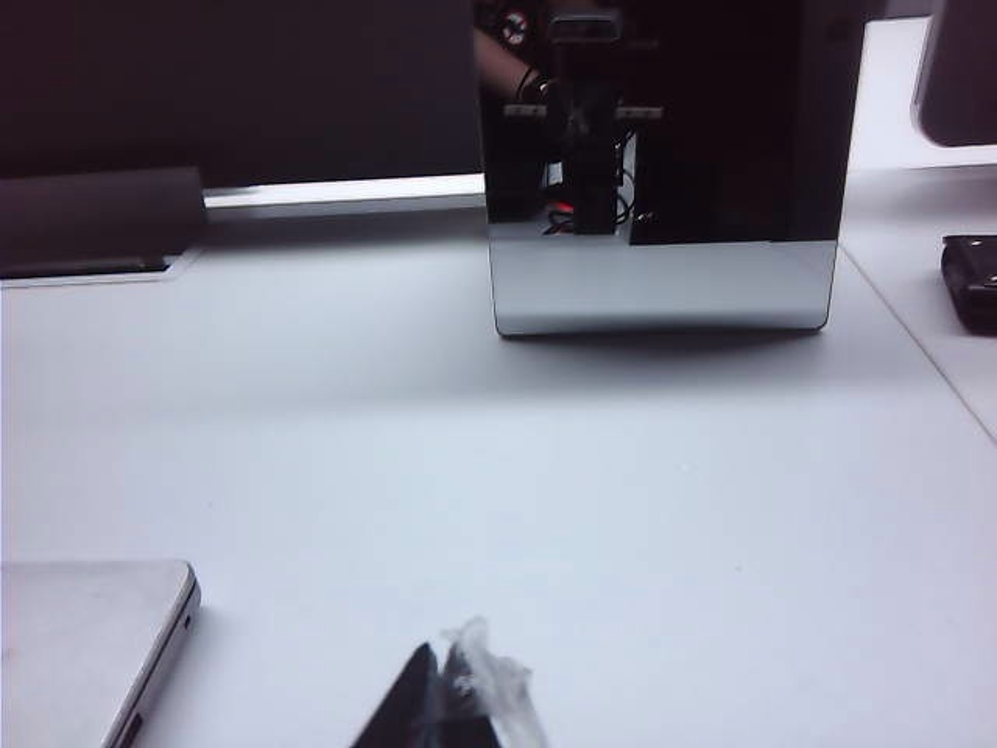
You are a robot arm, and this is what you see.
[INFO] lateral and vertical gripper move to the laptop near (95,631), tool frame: left 14.1 cm; down 13.2 cm
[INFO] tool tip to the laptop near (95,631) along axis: 10.4 cm
